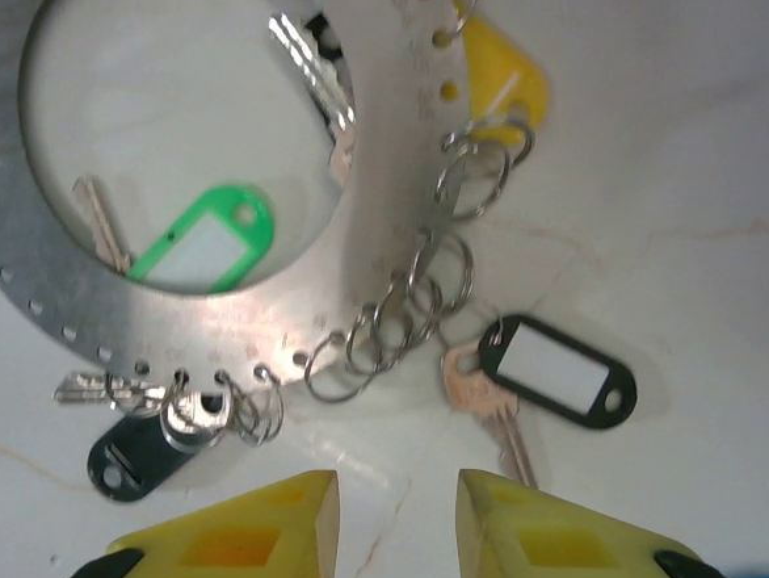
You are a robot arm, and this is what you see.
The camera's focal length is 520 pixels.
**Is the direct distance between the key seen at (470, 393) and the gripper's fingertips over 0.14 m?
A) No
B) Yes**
A)

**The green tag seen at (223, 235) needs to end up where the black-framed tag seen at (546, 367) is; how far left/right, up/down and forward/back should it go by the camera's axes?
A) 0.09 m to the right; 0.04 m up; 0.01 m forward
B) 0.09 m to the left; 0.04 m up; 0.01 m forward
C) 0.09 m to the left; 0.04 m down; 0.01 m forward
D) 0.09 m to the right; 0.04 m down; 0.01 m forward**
D)

